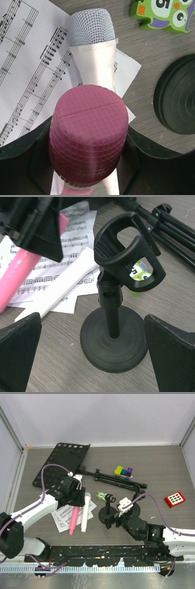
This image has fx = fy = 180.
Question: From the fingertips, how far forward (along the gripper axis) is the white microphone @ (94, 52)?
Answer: ~5.0 centimeters

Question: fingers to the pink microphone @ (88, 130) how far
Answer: ~7.4 centimeters

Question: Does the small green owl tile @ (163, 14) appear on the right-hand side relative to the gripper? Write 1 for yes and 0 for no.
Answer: 1

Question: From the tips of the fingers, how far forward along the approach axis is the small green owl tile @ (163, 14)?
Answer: ~10.6 centimeters

